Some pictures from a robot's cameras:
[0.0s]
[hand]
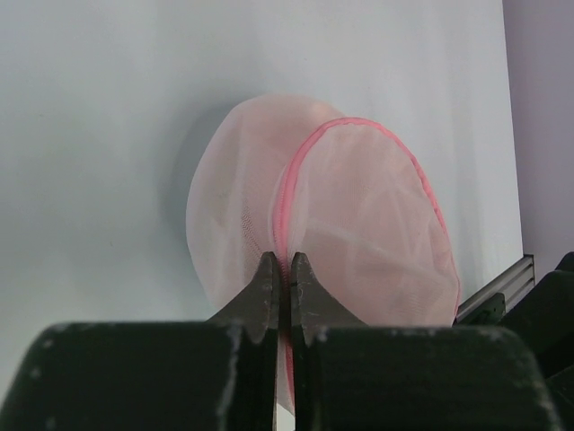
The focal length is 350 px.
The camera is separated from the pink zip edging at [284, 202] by 14.5 cm.
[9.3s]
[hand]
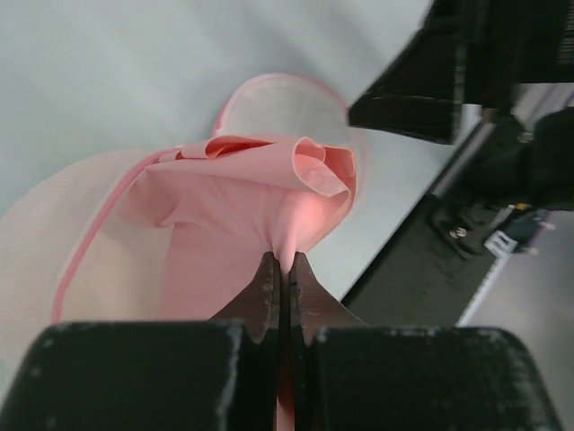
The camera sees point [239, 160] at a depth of 14.3 cm.
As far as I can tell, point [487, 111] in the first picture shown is 57.2 cm from the camera.
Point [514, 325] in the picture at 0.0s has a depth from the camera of 12.7 cm.
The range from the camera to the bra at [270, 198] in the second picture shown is 13.9 cm.
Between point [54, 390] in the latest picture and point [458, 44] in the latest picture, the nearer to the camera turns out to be point [54, 390] in the latest picture.
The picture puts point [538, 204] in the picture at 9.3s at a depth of 33.8 cm.
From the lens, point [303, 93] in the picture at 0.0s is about 29.0 cm away.
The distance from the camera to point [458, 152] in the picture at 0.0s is 49.3 cm.
